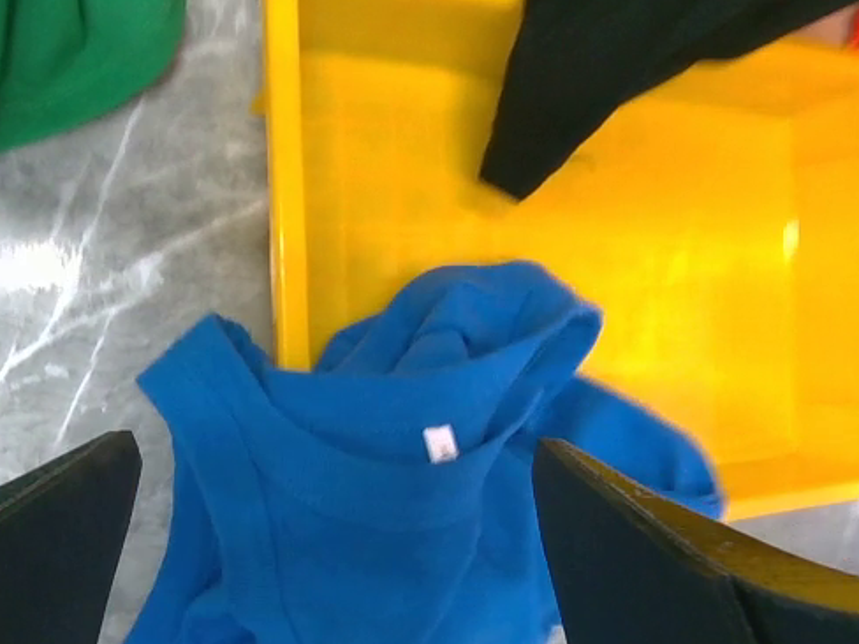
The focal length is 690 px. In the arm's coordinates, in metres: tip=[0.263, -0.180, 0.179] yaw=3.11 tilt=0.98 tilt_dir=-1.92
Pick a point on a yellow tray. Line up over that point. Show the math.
Yellow tray: pixel (726, 219)
Spot straight below the gripper: (213, 423)
Offset right in the picture ≈ 0.316 m
Offset up in the picture ≈ 0.120 m
Picture right, in the arm's axes = (cos(yaw), sin(yaw)) = (cos(3.11), sin(3.11)) = (-1.000, 0.032)
Picture up, in the arm's axes = (-sin(yaw), cos(yaw)) = (-0.032, -1.000)
Move = offset right * picture right + offset up * picture up = 0.316 * (-1.000, 0.032) + 0.120 * (-0.032, -1.000) = (-0.320, -0.110) m
New position = tip + move = (0.263, -0.180) + (-0.320, -0.110) = (-0.057, -0.290) m
Length of the move = sqrt((-0.320)^2 + (-0.110)^2) = 0.338 m
Lined up to begin with (within 0.02 m)? 0.338 >= 0.02, so no
